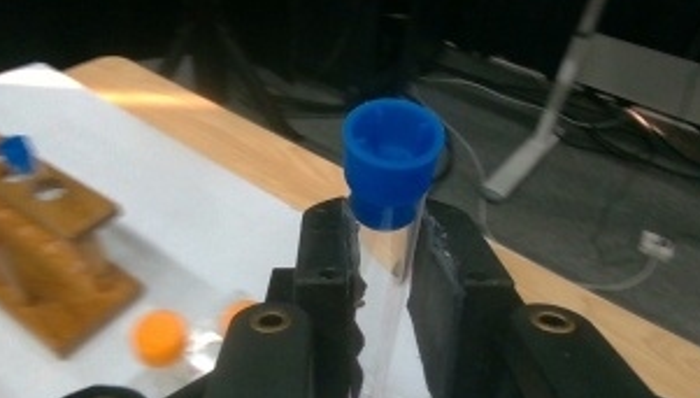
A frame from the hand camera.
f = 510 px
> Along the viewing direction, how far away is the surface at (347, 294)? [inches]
3.0
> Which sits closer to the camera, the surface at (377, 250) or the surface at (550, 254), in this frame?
surface at (377, 250)
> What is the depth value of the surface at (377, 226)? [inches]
3.0
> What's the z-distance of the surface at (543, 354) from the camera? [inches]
2.4
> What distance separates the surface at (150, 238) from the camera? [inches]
15.6
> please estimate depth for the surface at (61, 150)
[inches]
18.5
